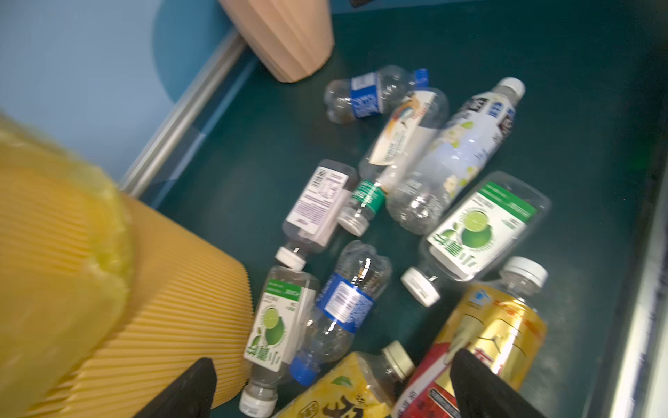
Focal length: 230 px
[request] In the wrist camera image, what side-to-side and up-down translation aligns the tool tip with the bottle at pixel (474, 132)? No need to be exact.
[reply] 7in to the right, then 2in up
[request] how far do the fingers have to go forward to get to the bottle at pixel (474, 132)
No need to be exact.
[reply] 9in
